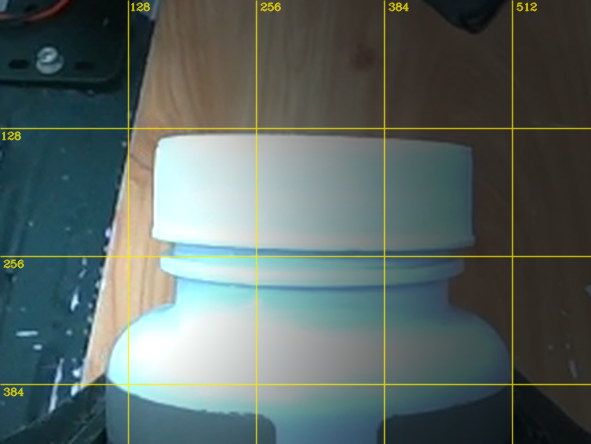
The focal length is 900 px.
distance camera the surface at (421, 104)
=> 0.456m
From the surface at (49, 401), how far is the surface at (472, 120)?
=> 0.240m
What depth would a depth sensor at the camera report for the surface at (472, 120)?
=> 0.448m
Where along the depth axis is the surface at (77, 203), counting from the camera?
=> 0.437m
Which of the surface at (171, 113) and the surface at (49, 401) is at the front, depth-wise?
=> The surface at (49, 401)
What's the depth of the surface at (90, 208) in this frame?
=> 0.435m
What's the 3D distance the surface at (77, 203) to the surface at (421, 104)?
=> 0.177m
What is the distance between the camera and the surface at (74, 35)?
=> 0.487m
